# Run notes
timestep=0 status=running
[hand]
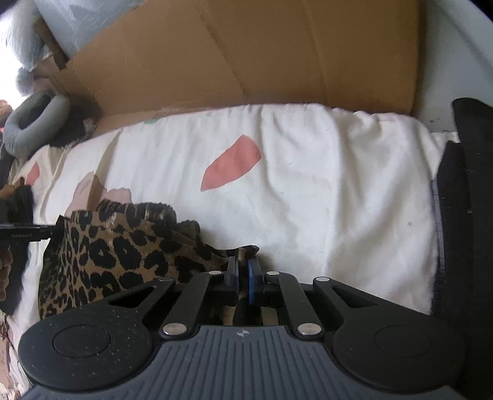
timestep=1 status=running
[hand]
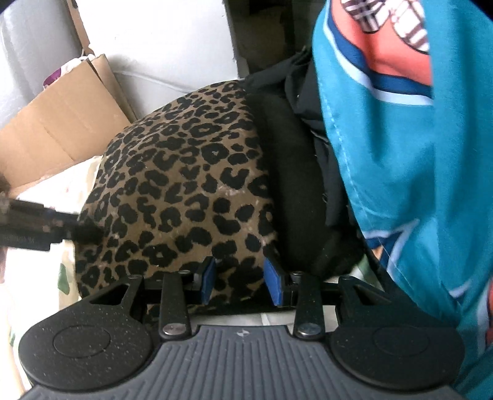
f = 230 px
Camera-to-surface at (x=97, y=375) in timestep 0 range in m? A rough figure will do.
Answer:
0.03 metres
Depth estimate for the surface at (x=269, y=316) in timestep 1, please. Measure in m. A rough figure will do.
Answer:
0.17 metres
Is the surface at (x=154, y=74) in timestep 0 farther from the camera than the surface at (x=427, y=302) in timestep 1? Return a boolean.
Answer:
true
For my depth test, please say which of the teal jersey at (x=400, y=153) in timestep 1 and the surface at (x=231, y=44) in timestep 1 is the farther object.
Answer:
the surface at (x=231, y=44) in timestep 1
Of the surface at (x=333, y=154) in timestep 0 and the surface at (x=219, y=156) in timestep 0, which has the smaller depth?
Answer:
the surface at (x=333, y=154) in timestep 0
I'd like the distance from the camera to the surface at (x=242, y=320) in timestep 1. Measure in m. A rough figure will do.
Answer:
0.17 metres
